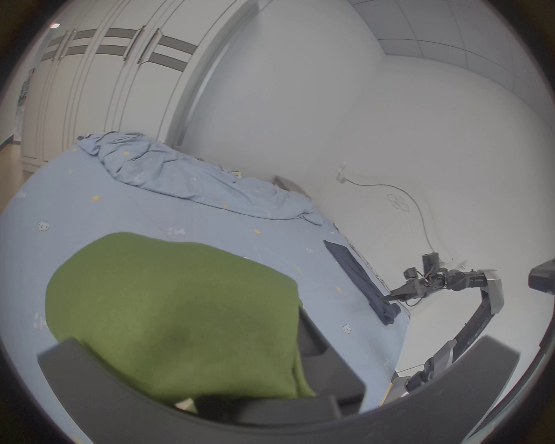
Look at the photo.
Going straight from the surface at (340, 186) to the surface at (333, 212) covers 0.28 m.
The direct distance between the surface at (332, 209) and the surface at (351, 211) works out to 0.22 m.
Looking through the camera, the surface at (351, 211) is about 1.33 m away.
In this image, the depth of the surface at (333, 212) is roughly 1.49 m.
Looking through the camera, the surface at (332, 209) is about 1.51 m away.
